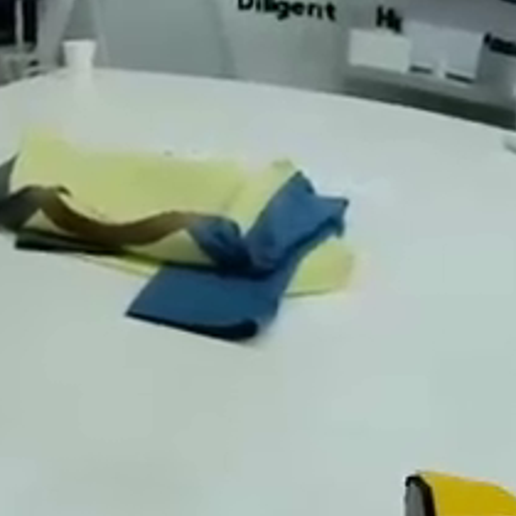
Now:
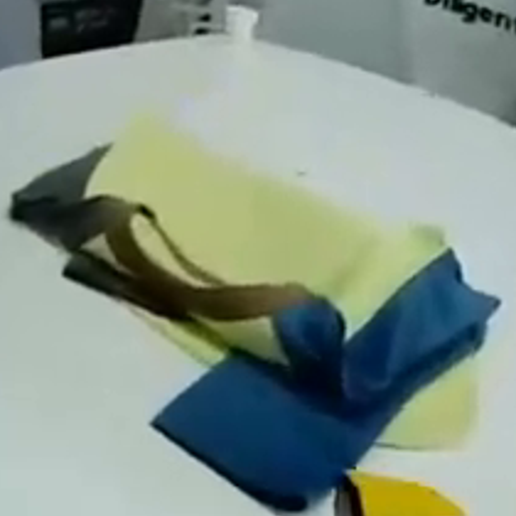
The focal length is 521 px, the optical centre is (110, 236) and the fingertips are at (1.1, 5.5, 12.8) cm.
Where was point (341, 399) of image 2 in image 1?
[253, 269]
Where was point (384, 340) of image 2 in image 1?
[269, 230]
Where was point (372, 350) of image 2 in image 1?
[263, 238]
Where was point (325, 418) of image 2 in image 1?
[244, 282]
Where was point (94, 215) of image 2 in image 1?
[26, 200]
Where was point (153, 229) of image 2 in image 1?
[73, 200]
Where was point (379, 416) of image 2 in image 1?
[281, 275]
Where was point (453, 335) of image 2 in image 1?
[318, 224]
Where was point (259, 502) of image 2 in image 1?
[219, 339]
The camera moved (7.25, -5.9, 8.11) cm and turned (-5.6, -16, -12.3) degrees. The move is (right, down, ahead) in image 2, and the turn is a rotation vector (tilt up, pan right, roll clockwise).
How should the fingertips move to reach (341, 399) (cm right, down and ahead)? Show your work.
Match in image 1: (253, 269)
Lens distortion: too large to triangulate
Depth ~ 22.8 cm
Right of the camera ~ 11.3 cm
Down from the camera ~ 7.9 cm
From the fingertips = (right, down, depth) - fingertips = (11.3, 7.9, 22.8) - (1.1, 5.5, 12.8) = (10.2, 2.4, 10.0) cm
Is that point where the fingertips would close? no
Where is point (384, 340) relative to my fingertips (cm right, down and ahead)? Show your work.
Match in image 1: (269, 230)
Lens distortion: too large to triangulate
Depth ~ 24.7 cm
Right of the camera ~ 14.6 cm
Down from the camera ~ 5.5 cm
From the fingertips = (right, down, depth) - fingertips = (14.6, 5.5, 24.7) - (1.1, 5.5, 12.8) = (13.5, 0.0, 11.9) cm
Is that point where the fingertips would close? no
